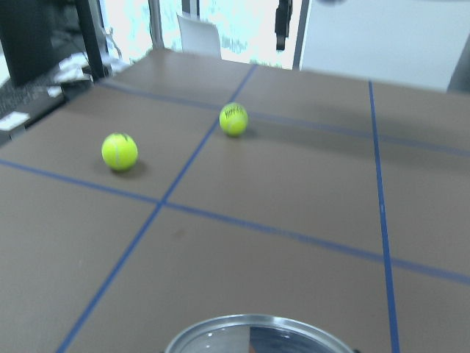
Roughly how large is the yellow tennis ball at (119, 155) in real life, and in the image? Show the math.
Actual size: about 7.0 cm
Opposite edges: (119, 133), (119, 170)
Apparent size = 170 - 133 = 37 px
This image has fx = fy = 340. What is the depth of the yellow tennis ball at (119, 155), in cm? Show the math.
Distance from the camera = focal length * actual size / apparent size = 340 * 7.0 / 37 = 64.3 cm
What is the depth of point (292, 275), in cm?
48.1
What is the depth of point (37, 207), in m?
0.57
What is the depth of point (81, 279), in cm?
46.5
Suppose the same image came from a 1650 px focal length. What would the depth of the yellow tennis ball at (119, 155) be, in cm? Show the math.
Distance from the camera = focal length * actual size / apparent size = 1650 * 7.0 / 37 = 312.2 cm
